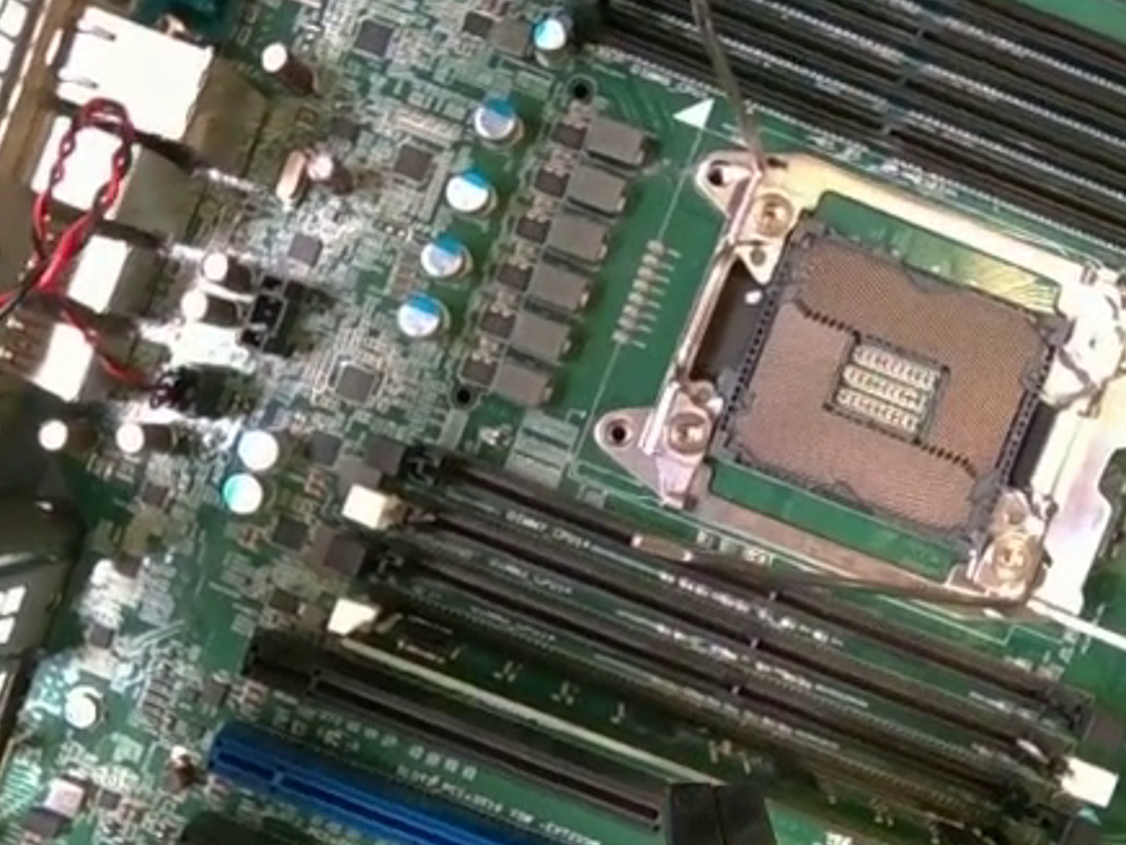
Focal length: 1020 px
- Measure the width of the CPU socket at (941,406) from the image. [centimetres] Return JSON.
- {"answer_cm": 8.6}
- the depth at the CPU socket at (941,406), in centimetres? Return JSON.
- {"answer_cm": 20.7}
